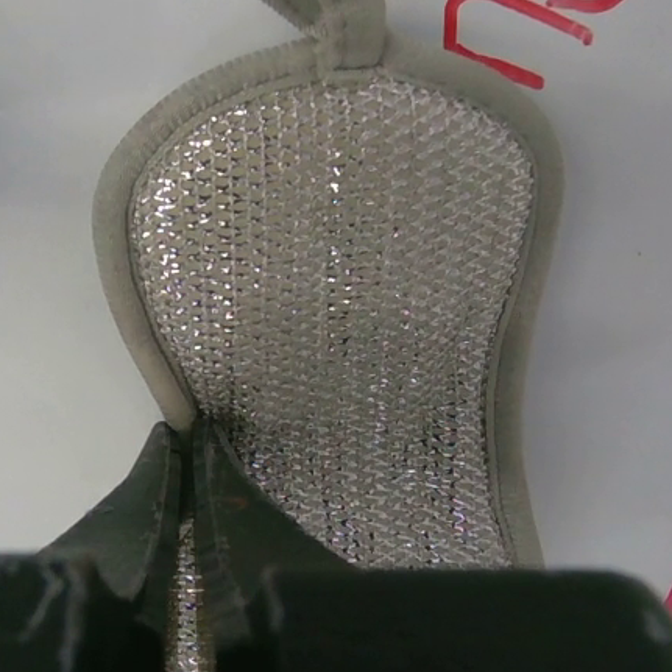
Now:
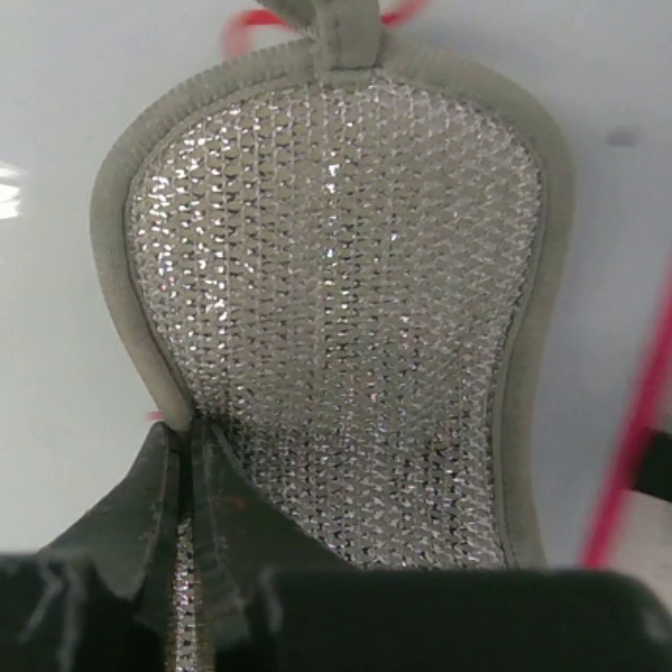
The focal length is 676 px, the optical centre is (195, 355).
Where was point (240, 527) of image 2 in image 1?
on the gripper
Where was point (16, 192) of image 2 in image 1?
hidden
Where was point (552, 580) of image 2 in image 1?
on the gripper
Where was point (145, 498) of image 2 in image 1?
on the gripper
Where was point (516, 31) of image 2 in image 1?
out of view
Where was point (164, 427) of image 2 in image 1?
on the gripper
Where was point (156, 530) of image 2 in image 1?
on the gripper
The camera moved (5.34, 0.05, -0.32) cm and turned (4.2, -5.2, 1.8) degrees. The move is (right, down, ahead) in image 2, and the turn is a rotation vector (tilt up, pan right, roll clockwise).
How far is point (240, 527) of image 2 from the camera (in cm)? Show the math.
Match in image 1: it moves with the camera, so can't triangulate
Estimated depth ≈ 8.8 cm
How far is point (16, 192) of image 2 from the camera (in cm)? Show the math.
Match in image 1: hidden, so can't triangulate
Estimated depth ≈ 16.1 cm
